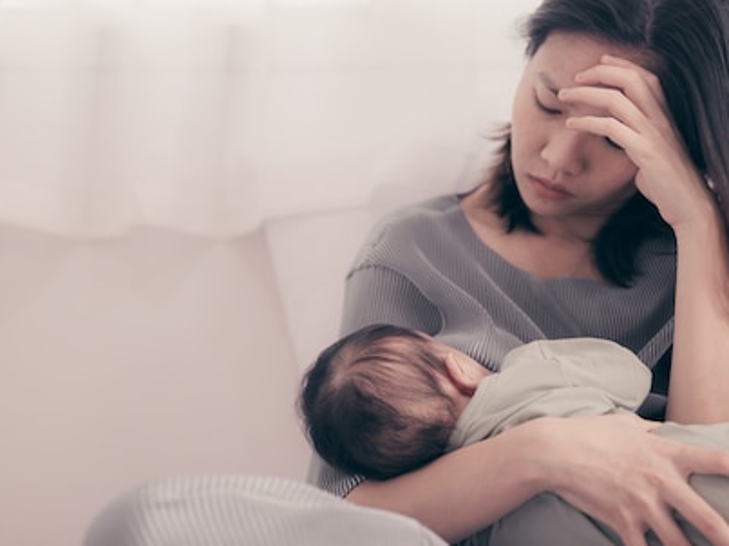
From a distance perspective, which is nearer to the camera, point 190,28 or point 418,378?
point 418,378

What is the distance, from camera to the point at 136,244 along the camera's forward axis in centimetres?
174

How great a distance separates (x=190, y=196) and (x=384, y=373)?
60 cm

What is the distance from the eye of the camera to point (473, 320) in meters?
1.47

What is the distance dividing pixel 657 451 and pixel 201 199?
31.4 inches

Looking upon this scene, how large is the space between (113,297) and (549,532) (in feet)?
2.65

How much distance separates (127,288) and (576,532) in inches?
32.4

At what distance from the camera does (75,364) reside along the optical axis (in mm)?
1724

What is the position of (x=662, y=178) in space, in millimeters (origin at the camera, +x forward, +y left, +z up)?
(1404, -332, 106)

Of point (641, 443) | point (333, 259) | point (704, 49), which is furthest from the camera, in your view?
point (333, 259)

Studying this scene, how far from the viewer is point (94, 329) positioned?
68.0 inches

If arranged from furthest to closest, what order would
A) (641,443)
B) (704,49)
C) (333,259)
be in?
(333,259) → (704,49) → (641,443)

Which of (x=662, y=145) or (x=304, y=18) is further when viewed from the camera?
(x=304, y=18)

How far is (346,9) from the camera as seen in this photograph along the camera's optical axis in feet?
5.63

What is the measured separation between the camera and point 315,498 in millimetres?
986

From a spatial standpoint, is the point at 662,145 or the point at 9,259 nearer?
the point at 662,145

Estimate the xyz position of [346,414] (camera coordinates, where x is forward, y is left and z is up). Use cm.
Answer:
(121, 2, -14)

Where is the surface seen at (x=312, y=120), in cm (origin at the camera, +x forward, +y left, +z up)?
(171, 7, 21)

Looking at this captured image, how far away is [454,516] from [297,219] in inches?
24.4

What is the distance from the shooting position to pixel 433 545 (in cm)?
102

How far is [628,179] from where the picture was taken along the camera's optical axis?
146 centimetres

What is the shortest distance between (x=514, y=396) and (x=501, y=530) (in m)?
0.13

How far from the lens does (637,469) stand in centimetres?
112
